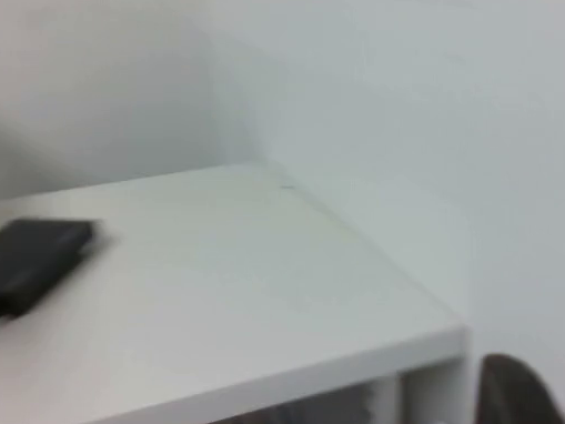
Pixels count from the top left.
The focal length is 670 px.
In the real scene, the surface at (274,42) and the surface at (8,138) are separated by 50 centimetres, point to point.
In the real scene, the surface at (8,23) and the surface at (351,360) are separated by 79 centimetres, point to point.
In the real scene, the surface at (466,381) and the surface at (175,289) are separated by 32 centimetres, point to point.
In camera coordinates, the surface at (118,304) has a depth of 71 centimetres.
